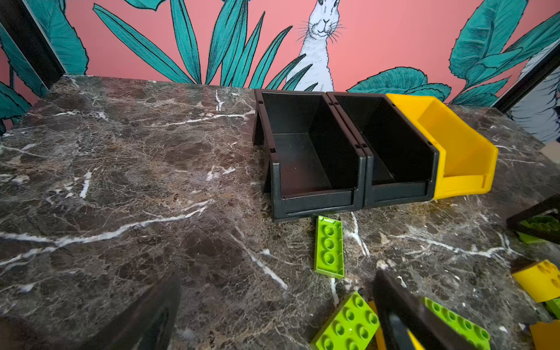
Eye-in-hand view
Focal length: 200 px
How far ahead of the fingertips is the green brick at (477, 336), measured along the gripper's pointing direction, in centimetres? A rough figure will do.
The green brick at (477, 336): 4 cm.
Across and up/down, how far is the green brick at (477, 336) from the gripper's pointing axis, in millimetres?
To line the gripper up with the green brick at (477, 336) in its own frame, it should move 210 mm to the right and 146 mm down.
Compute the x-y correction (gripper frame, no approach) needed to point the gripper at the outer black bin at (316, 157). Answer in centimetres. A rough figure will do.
The gripper should go 8 cm to the right and 5 cm down.
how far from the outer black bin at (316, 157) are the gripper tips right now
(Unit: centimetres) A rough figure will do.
That's about 26 cm.
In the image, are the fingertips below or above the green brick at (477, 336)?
In the image, the fingertips are above the green brick at (477, 336).
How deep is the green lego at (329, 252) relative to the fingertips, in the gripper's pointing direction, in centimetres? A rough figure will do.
10 cm along the approach axis.
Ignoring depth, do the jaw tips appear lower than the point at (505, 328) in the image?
Nope.
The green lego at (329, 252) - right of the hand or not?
yep
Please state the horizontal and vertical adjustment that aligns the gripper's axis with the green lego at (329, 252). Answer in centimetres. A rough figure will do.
The in-plane displacement from the gripper axis to the green lego at (329, 252) amounts to 7 cm to the right and 10 cm down.
